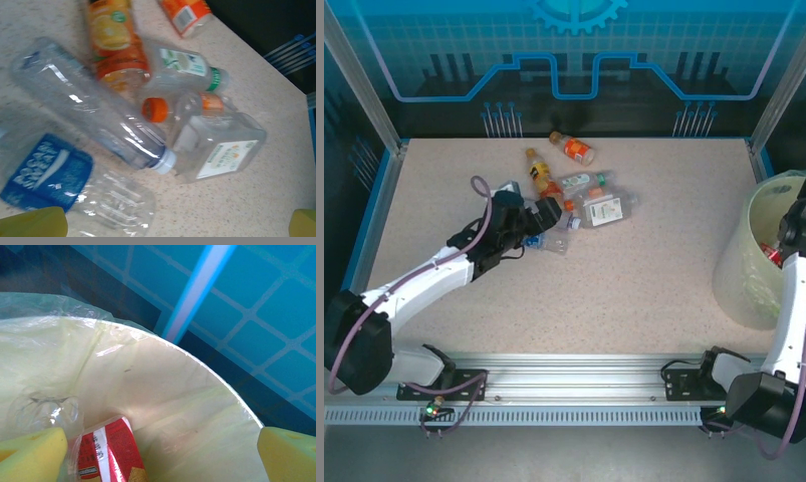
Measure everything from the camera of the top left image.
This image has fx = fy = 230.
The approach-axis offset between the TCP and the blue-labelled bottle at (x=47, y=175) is 0.062 meters.
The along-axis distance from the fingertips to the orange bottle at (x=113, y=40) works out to 0.186 meters.
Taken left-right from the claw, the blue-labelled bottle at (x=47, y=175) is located 0.094 meters to the left.
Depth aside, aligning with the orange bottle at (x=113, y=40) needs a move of 0.068 meters to the left and 0.057 meters up.
